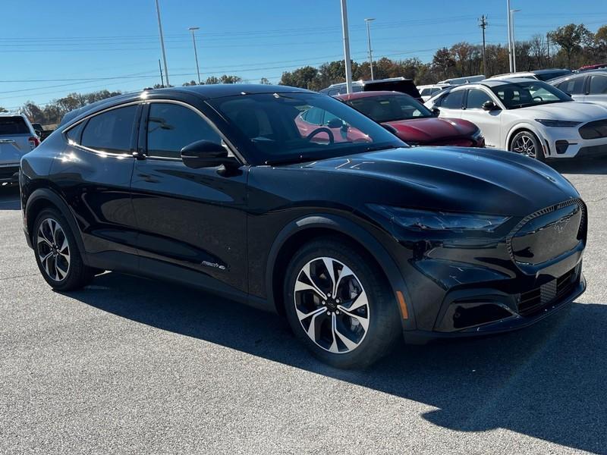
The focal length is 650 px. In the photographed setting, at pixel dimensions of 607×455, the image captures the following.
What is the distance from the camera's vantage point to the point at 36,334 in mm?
4777

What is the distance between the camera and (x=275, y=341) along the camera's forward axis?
4.29 m

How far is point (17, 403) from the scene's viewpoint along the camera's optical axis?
3650mm

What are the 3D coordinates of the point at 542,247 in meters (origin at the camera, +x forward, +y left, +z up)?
(3.48, -1.27, -0.11)

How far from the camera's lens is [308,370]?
379cm

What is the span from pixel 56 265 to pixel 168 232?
1.76 metres

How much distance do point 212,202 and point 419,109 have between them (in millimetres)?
7705

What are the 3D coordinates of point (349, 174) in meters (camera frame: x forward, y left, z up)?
(3.64, -0.26, 0.30)

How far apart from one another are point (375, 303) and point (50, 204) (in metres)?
3.41

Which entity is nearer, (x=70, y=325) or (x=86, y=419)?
(x=86, y=419)

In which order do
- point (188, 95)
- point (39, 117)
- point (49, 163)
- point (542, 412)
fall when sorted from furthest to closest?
1. point (39, 117)
2. point (49, 163)
3. point (188, 95)
4. point (542, 412)

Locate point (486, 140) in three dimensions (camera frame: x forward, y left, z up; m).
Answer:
(11.79, -3.31, 1.57)

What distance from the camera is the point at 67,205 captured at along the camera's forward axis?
536 centimetres

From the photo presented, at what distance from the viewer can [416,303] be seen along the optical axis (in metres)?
3.30

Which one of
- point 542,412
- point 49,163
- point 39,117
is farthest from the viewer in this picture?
point 39,117

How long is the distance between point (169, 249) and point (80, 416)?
4.66ft

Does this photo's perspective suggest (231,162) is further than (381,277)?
Yes

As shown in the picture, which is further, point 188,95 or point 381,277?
point 188,95

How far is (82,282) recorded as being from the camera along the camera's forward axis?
5672 mm

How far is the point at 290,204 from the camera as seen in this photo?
12.3 ft

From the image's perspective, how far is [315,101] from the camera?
502 cm

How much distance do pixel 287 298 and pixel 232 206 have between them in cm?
68

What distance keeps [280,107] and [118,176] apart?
1.31 metres
